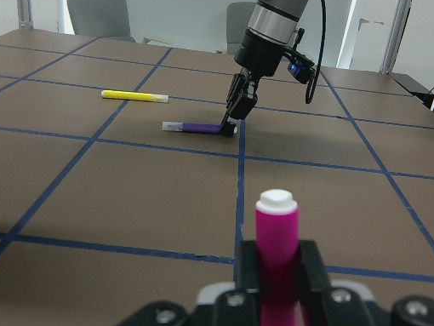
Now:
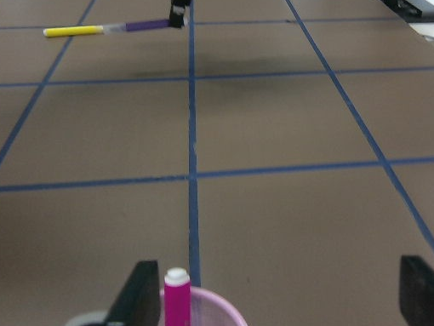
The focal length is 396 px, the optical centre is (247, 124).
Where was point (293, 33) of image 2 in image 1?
[345, 129]
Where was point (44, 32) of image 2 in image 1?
[102, 93]
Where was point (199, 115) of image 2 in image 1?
[248, 195]
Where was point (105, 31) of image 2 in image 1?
[160, 100]
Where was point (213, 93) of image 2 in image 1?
[263, 174]
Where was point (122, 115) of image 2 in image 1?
[167, 182]
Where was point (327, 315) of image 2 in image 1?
out of view
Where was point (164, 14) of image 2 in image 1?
[217, 97]
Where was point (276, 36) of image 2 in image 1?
[328, 129]
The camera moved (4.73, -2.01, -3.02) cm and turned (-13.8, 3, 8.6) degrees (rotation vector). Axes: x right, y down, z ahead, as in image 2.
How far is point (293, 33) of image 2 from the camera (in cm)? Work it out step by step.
Same point in image 1: (345, 129)
Lens distortion: small
Corrected for the turn = (345, 129) rotated by (13.8, -3, -8.6) degrees = (318, 19)
Parallax in x = 318 - 293 = 25 px
Pixels from centre = 318 - 247 = 71 px
Depth = (focal length * move right - pixels from centre * move ahead) / parallax = (396 * 4.73 - 71 * (-3.02)) / 25 = (1873.08 - (-214.42)) / 25 = 2087.5 / 25 = 83.5 cm
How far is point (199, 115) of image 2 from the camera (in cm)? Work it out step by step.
Same point in image 1: (248, 195)
Lens distortion: small
Corrected for the turn = (248, 195) rotated by (13.8, -3, -8.6) degrees = (231, 100)
Parallax in x = 231 - 199 = 32 px
Pixels from centre = 231 - 247 = -16 px
Depth = (focal length * move right - pixels from centre * move ahead) / parallax = (396 * 4.73 - (-16) * (-3.02)) / 32 = (1873.08 - 48.32) / 32 = 1824.76 / 32 = 57.0 cm
